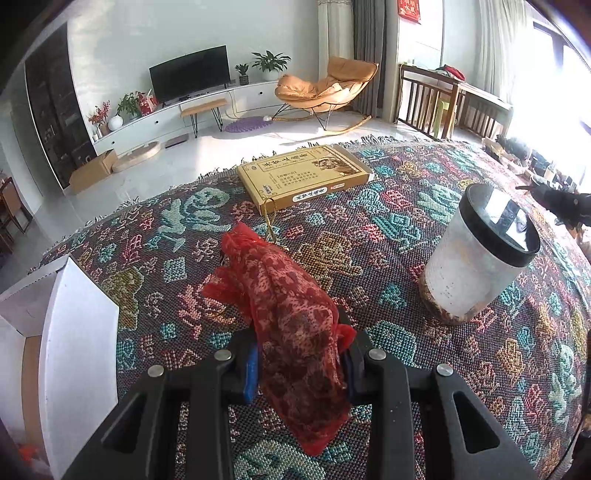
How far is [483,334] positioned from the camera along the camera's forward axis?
0.569ft

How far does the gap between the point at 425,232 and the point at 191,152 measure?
2.018m

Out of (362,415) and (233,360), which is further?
(362,415)

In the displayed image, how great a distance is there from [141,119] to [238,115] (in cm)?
112.0

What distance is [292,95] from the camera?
4.774 ft

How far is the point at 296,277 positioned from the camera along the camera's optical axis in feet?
0.369

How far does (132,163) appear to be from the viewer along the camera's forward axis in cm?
172.9

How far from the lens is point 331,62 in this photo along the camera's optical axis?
1680 millimetres

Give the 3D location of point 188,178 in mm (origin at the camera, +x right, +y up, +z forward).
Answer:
(-780, 531, 1410)

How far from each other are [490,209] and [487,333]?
14.3cm

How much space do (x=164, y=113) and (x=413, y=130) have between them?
2624 mm

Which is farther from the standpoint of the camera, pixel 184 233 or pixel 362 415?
pixel 184 233

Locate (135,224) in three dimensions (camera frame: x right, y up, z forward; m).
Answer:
(-0.273, 0.049, 0.308)

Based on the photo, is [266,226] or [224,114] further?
[224,114]

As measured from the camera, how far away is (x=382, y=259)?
9.63 inches

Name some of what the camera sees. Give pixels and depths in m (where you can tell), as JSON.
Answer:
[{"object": "red mesh pouch", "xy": [291, 314]}, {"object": "flat yellow box", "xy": [306, 175], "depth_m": 0.325}, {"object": "patterned woven cloth", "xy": [406, 362]}, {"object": "open white cardboard box", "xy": [77, 332]}, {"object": "black lid", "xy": [506, 223]}]

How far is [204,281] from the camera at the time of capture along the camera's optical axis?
0.237m

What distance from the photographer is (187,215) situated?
1.025ft
